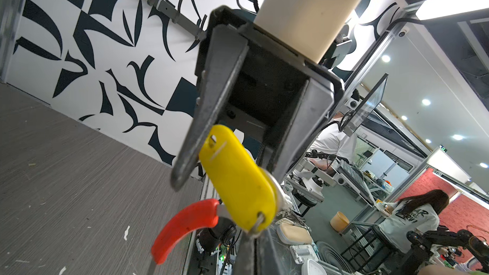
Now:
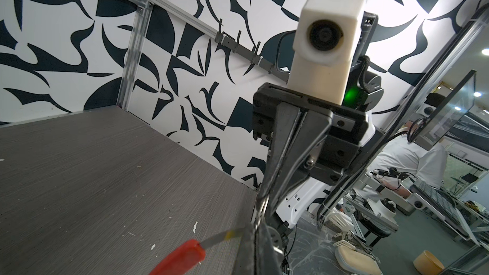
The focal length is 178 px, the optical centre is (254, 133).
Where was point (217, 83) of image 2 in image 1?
[152, 58]
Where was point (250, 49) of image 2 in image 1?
[194, 22]
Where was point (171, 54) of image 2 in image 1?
[81, 9]
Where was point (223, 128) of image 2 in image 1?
[161, 112]
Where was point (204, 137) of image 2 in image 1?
[136, 123]
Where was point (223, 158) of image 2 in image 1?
[161, 147]
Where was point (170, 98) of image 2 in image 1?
[82, 70]
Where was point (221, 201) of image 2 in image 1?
[161, 196]
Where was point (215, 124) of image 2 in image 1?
[151, 108]
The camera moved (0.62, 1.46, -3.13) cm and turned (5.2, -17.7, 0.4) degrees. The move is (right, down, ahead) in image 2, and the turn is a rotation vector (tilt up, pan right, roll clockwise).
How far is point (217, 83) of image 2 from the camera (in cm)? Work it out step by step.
Same point in image 1: (152, 58)
Lens distortion: small
Without the rotation = (152, 58) rotated by (-5.2, 17.7, -0.4) degrees = (217, 84)
Shift in y = 84 − 83 = 1 px, too small to triangulate
Depth by eye ≈ 73.4 cm
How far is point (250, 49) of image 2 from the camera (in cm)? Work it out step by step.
Same point in image 1: (194, 22)
Lens distortion: small, but non-square pixels can throw off triangulation
Depth by eye ≈ 67.1 cm
